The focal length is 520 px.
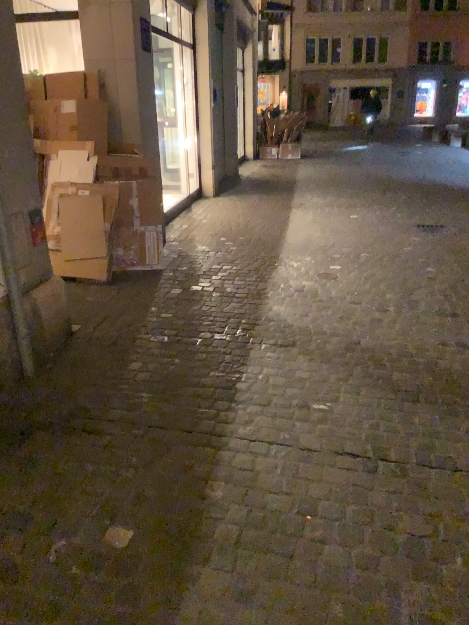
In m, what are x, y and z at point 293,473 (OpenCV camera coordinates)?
(0.24, 0.68, 2.10)

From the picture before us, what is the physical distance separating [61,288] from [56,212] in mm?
1444

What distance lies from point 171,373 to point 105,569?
52.0 inches

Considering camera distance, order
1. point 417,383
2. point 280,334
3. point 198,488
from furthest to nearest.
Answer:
point 280,334 → point 417,383 → point 198,488

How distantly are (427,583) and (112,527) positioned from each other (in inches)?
41.3

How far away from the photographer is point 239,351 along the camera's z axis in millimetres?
3143

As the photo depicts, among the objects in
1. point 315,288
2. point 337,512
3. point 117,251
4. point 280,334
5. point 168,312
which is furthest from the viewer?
point 117,251

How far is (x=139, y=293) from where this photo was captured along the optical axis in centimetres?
414

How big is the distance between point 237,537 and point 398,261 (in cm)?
372

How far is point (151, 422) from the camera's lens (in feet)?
8.00

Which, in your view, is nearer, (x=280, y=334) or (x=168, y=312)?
(x=280, y=334)

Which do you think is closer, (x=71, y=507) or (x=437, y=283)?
(x=71, y=507)

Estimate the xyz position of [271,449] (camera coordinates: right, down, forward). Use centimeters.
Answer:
(16, 62, 225)

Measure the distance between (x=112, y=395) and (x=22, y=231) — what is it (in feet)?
3.36

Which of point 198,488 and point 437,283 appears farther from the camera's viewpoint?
point 437,283

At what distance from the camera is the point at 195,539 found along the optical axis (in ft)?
5.83

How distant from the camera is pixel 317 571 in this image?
165cm

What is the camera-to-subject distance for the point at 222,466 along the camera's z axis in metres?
2.14

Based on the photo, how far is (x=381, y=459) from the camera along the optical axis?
219 centimetres

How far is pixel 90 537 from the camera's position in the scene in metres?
1.78

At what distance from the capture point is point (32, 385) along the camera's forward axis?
2.75 meters

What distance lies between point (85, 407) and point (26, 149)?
4.73 ft

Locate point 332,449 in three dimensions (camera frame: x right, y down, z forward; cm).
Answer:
(43, 62, 225)
